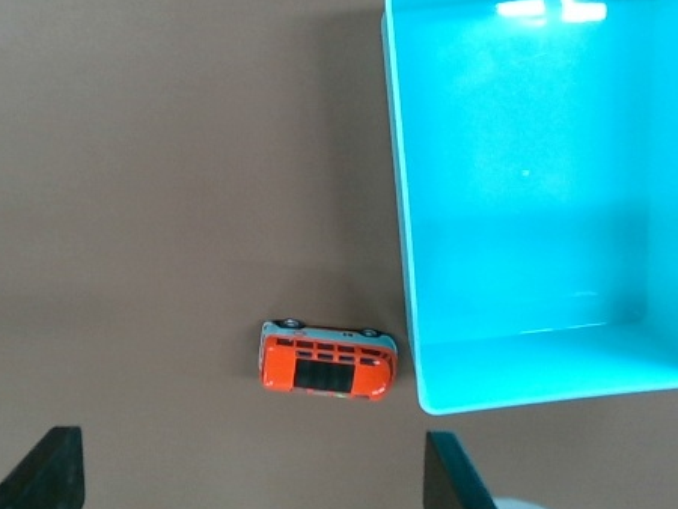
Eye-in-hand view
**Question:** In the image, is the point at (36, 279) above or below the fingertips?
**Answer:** Above

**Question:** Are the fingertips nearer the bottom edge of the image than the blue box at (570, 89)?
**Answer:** Yes

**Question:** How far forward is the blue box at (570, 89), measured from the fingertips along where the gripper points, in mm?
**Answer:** 340 millimetres

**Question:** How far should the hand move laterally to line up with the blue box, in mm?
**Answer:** 243 millimetres to the right

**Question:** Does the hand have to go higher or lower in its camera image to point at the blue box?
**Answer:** Up

